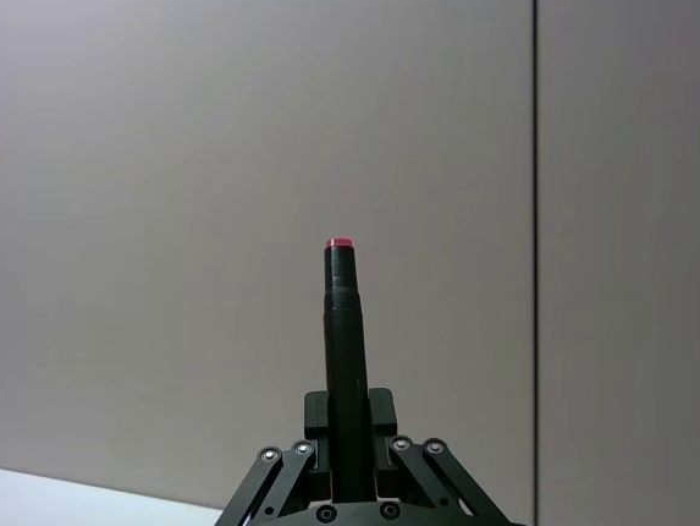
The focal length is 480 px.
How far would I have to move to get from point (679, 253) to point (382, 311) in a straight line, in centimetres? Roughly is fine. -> 24
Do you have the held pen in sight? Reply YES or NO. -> YES
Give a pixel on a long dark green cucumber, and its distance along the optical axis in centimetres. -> No long dark green cucumber in view
